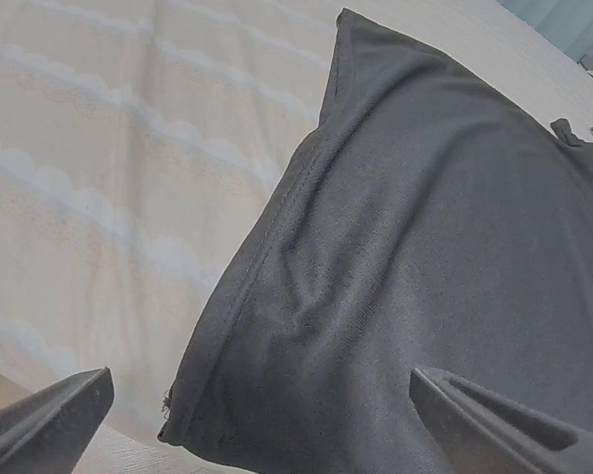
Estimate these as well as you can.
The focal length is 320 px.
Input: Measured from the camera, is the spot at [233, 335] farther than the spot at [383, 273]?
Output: no
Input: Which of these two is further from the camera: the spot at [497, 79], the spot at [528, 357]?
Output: the spot at [497, 79]
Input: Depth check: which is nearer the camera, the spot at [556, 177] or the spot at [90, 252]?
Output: the spot at [90, 252]
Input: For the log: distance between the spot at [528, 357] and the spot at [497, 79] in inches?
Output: 16.3 inches
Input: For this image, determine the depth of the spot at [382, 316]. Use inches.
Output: 6.8 inches
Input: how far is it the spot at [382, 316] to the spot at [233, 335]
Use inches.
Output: 3.2 inches
